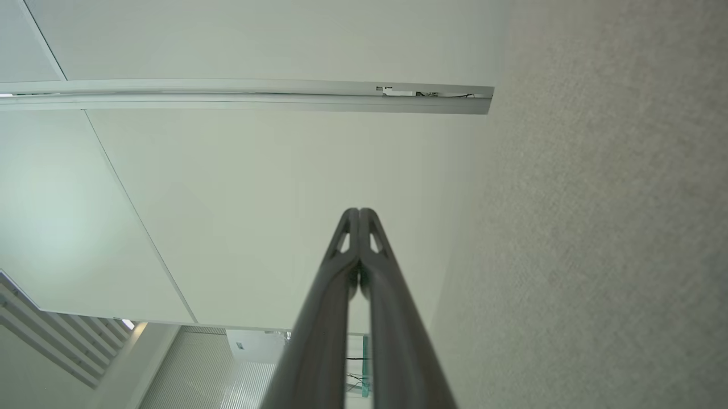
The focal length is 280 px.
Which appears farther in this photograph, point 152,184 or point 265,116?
point 152,184

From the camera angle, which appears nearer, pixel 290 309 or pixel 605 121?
pixel 605 121

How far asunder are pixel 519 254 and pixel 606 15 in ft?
0.61

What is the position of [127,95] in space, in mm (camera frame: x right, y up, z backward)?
(-592, 266, -676)

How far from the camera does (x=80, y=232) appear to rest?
95.8 centimetres

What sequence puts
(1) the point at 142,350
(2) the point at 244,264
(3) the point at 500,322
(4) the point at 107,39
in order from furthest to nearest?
(1) the point at 142,350
(2) the point at 244,264
(4) the point at 107,39
(3) the point at 500,322

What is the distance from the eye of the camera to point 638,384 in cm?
13.5

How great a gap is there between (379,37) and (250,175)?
494mm

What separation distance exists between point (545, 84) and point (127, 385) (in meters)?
3.78

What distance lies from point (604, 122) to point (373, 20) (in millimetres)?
527

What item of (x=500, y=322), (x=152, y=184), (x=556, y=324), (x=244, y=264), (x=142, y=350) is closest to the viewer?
(x=556, y=324)

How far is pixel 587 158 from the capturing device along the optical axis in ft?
0.58

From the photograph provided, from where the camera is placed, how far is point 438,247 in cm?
90.5

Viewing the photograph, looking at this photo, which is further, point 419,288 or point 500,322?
point 419,288

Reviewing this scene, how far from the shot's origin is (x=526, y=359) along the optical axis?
23.4cm

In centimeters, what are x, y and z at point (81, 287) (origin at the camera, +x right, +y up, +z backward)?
(-121.1, -37.1, -114.0)

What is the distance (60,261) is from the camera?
1053 mm

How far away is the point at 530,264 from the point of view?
0.24 meters

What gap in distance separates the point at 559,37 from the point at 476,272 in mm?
266

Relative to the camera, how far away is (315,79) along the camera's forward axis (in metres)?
0.64

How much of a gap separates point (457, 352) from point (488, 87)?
0.54 metres

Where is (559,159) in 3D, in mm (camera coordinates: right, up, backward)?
(146, 32, -205)

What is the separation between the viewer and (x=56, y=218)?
3.047ft
